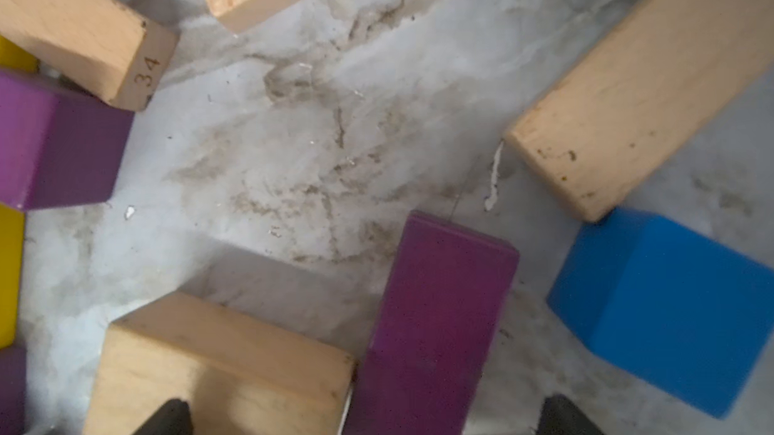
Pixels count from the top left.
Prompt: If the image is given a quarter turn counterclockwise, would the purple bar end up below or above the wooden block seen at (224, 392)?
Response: above

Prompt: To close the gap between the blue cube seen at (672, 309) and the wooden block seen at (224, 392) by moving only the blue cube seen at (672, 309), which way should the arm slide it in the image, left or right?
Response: left

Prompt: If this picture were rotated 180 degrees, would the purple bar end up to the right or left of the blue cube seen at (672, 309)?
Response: right

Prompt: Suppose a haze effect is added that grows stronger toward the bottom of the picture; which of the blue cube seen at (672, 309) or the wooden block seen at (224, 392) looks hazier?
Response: the wooden block

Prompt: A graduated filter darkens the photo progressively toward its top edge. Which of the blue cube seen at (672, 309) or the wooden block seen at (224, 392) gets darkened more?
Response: the blue cube

